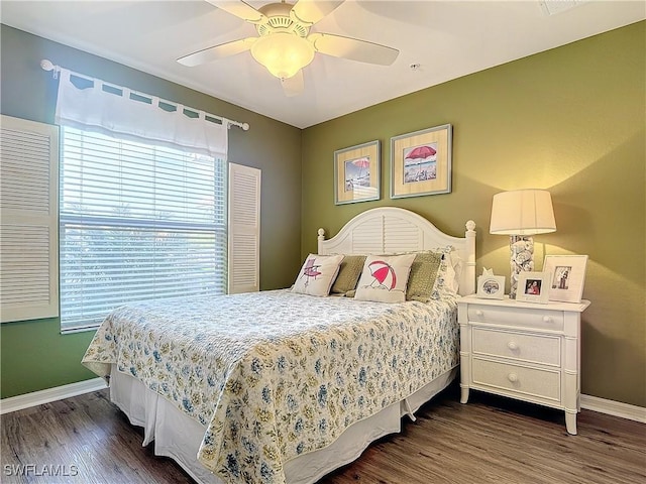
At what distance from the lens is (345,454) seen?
180 cm

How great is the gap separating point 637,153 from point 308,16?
223cm

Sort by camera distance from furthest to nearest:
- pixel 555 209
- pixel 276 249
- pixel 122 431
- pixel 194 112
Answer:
pixel 276 249 → pixel 194 112 → pixel 555 209 → pixel 122 431

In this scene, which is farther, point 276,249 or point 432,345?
point 276,249

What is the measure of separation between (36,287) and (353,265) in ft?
7.65

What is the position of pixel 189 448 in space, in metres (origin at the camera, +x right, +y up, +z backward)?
(-0.62, -0.96, -1.70)

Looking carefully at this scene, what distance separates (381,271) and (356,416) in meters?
1.21

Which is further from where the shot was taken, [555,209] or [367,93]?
[367,93]

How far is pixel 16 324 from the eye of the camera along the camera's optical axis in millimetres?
2451

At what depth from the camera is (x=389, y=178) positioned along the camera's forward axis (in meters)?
3.65

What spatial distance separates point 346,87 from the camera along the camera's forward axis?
3365mm

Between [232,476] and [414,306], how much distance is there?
5.05 ft

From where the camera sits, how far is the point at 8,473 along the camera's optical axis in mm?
1726

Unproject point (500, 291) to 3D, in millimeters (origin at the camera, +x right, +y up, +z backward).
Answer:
(1238, -349, -2561)

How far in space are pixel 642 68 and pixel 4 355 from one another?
4544mm

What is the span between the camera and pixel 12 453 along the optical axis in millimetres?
1897

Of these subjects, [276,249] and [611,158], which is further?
[276,249]

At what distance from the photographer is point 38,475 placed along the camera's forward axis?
68.1 inches

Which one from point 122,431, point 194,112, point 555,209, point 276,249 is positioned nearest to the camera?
point 122,431

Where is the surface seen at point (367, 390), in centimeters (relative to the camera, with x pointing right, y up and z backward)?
(23, -77, -190)

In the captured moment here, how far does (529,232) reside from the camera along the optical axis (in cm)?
254

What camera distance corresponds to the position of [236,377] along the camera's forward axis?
1381mm

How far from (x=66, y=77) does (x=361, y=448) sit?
3.12m
